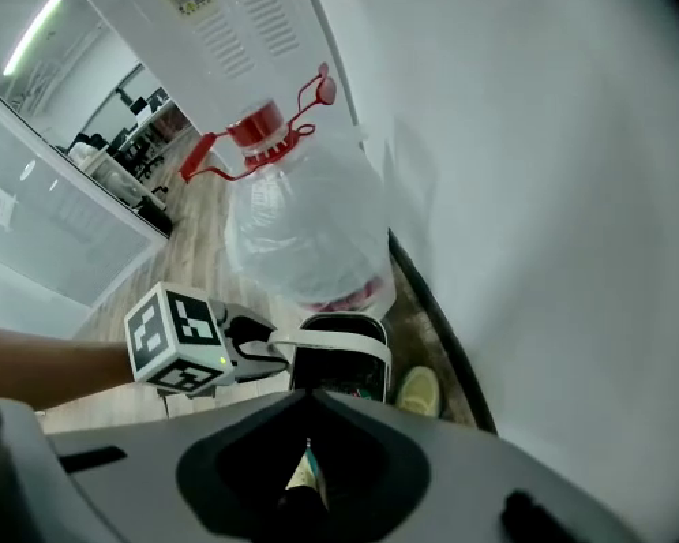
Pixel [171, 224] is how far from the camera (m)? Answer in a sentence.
By my estimate, pixel [171, 224] is 1.210 meters from the camera.
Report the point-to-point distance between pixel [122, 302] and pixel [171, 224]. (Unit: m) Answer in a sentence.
The distance separating pixel [122, 302] and pixel [171, 224] is roughly 0.697 meters.
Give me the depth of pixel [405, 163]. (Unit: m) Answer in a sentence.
Relative to the camera, pixel [405, 163] sits at a depth of 0.320 meters.
